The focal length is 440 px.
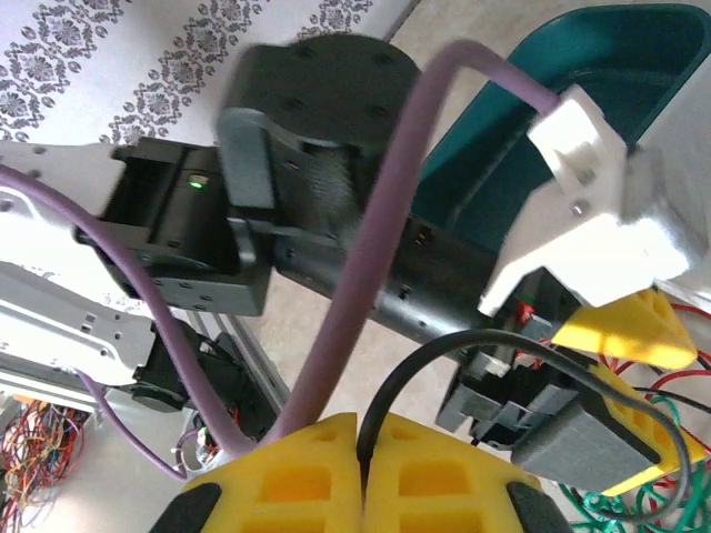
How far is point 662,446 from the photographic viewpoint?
0.162 meters

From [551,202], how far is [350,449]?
123 millimetres

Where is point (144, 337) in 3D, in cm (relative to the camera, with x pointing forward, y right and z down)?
(42.0, -20.4, 6.4)

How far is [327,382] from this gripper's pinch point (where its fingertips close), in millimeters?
14

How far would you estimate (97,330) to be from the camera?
38.2 cm

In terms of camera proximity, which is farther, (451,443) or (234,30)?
(234,30)

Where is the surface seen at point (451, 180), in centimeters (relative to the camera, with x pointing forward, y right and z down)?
(43.7, 9.6, -9.1)

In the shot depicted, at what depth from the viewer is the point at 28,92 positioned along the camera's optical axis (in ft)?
1.862

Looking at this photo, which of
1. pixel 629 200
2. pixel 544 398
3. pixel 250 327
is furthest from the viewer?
pixel 250 327

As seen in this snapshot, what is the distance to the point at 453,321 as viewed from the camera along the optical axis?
186 mm

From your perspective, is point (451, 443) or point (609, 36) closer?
point (451, 443)

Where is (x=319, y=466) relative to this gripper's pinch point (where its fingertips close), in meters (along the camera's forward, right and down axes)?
(-0.023, -0.006, -0.004)

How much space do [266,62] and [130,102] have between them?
59.4cm

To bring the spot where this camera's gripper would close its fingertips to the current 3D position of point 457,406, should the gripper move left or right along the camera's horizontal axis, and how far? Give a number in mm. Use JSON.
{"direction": "right", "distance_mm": 42}

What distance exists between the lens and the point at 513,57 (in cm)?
41.1

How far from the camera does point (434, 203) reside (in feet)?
1.438

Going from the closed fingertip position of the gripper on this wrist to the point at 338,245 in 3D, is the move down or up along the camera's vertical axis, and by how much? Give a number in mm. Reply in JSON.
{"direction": "up", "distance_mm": 45}

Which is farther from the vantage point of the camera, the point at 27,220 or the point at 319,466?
the point at 27,220

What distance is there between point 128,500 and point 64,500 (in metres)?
0.202

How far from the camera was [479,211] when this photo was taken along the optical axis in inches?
16.93

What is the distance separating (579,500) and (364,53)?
0.285m

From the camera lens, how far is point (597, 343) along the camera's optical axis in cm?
20.1

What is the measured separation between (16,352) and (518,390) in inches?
30.90

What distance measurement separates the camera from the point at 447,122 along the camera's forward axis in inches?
20.90

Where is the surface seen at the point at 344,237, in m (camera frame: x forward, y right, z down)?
(0.169, -0.004, -0.013)

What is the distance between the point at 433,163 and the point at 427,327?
263mm

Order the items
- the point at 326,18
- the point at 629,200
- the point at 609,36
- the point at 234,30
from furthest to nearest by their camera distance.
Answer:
the point at 326,18
the point at 234,30
the point at 609,36
the point at 629,200
